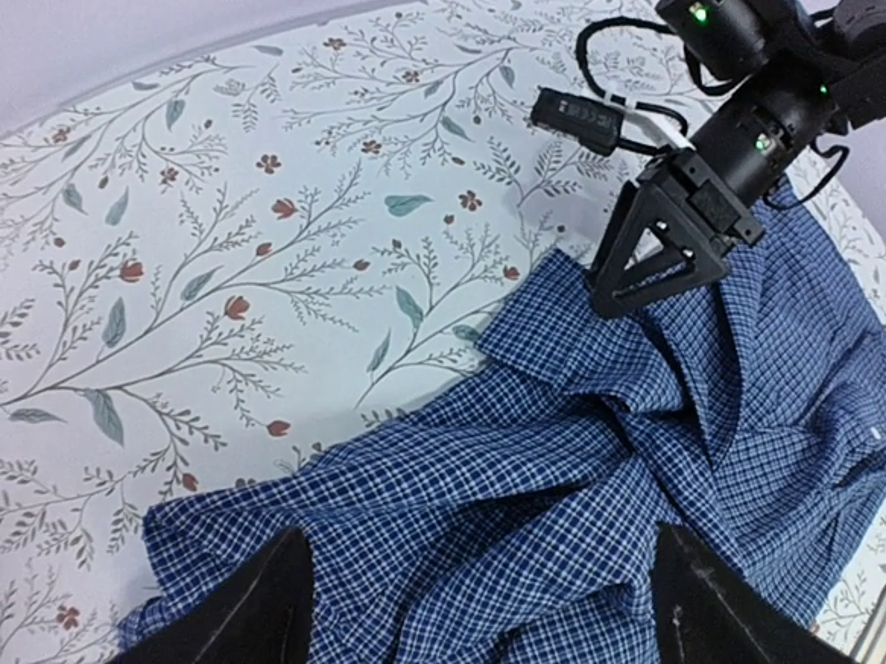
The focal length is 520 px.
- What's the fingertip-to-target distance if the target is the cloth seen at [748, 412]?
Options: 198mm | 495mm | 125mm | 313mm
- 313mm
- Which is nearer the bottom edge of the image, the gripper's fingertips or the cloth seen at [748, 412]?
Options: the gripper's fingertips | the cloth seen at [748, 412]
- the gripper's fingertips
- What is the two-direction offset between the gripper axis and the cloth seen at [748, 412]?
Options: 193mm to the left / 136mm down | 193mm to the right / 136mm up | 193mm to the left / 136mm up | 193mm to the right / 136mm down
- 193mm to the right / 136mm down
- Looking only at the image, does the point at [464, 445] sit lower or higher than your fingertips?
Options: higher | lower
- higher
